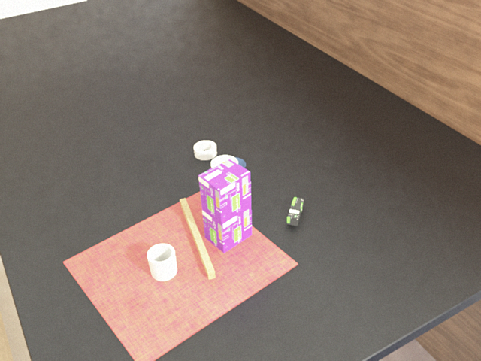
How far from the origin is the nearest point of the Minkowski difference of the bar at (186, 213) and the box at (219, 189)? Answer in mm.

approximately 9 mm

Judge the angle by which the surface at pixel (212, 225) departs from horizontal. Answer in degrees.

approximately 90 deg

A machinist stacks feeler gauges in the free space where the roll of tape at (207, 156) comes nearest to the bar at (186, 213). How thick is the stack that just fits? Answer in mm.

approximately 153 mm

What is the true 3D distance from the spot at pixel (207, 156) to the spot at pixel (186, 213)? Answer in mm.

approximately 199 mm

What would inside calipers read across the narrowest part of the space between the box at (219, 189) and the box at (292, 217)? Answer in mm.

approximately 74 mm

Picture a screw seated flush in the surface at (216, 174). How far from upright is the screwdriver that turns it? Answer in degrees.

approximately 0 deg

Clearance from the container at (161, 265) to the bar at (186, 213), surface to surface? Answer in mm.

approximately 46 mm

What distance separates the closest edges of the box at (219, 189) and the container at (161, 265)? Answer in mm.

approximately 80 mm

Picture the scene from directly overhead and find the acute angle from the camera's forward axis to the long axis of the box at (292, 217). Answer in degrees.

approximately 18 deg

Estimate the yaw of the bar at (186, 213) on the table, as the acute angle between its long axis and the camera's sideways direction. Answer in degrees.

approximately 71 deg

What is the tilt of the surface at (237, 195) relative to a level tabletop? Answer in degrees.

approximately 90 deg

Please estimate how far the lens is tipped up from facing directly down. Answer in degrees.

approximately 51 deg

